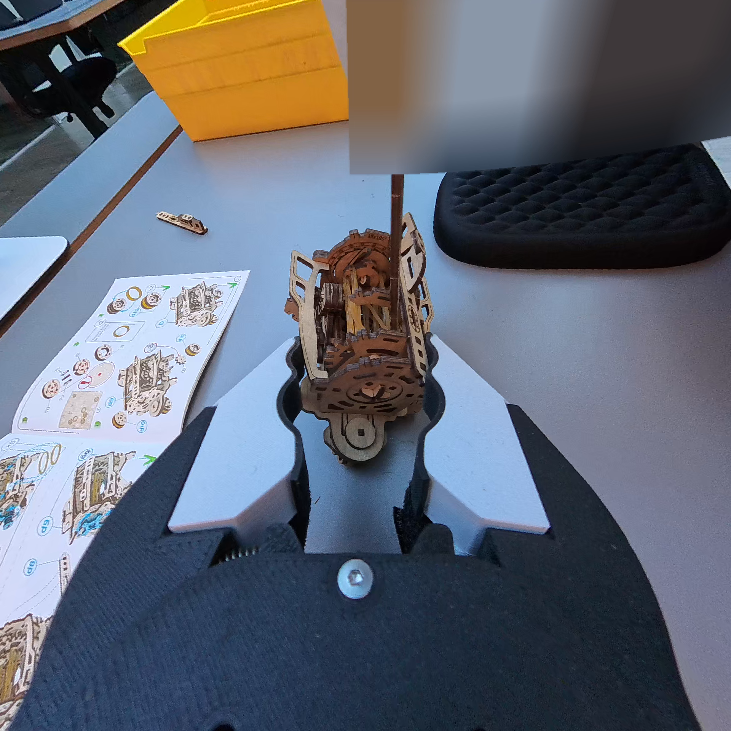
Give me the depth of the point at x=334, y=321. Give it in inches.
roughly 6.1in
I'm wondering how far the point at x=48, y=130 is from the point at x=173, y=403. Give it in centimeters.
roughly 512.4cm
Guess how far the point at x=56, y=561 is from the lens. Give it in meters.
roughly 0.167m
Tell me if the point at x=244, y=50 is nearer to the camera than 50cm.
yep
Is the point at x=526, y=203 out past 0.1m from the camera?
yep
